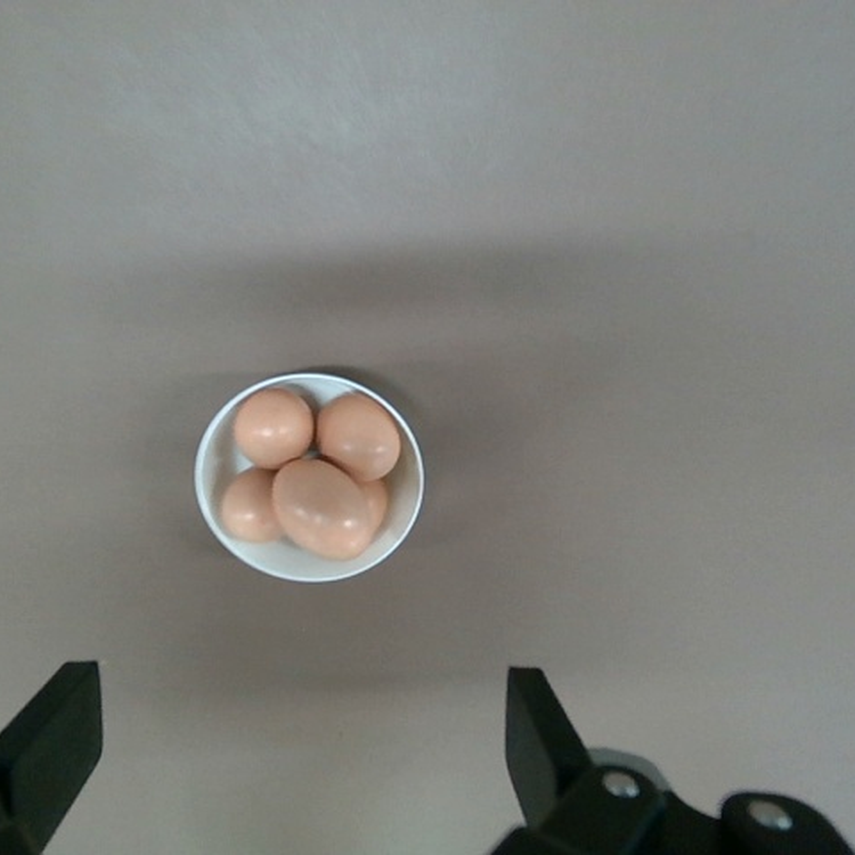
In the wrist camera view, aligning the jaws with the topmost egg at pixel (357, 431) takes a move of 1 cm right and 4 cm up.
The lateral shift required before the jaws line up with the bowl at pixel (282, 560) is 3 cm left.
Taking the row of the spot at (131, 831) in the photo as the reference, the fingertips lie above it.
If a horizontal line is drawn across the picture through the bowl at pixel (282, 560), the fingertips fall below it.
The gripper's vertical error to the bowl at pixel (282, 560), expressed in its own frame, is 4 cm down.
